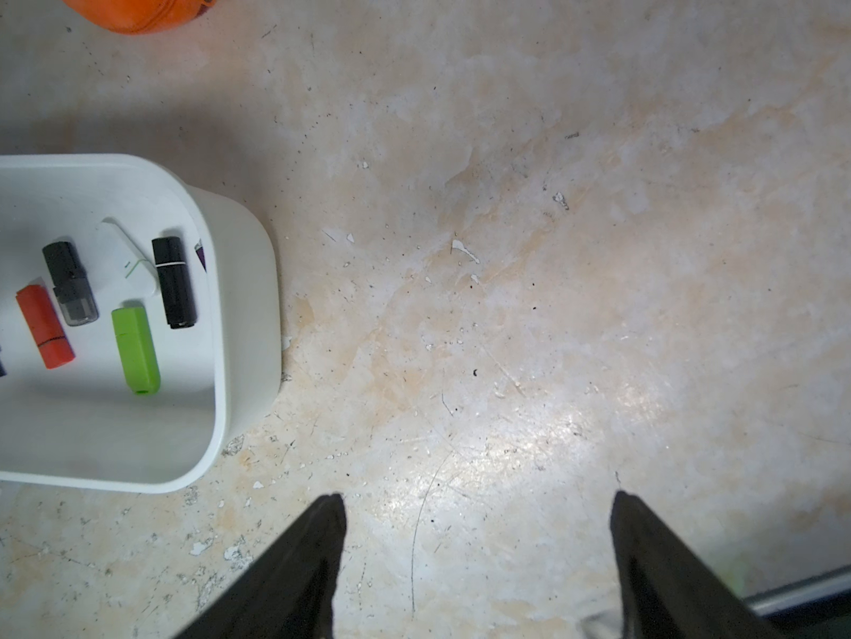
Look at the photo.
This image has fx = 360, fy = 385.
Tell me if the red drive at <44, 316> is further right than the fingers. Return a boolean.
=> false
Range to the white storage box at <58, 427>? Roughly is fine.
=> Close to 9 inches.
Tell me the along-axis distance from the gripper's tips to the red drive at <44, 316>. Roughly is fine.
=> 6 inches along the approach axis.
how far left-right is the white storage box at <58, 427> relative to the hand
Roughly is fine.
=> It's 11 inches left.
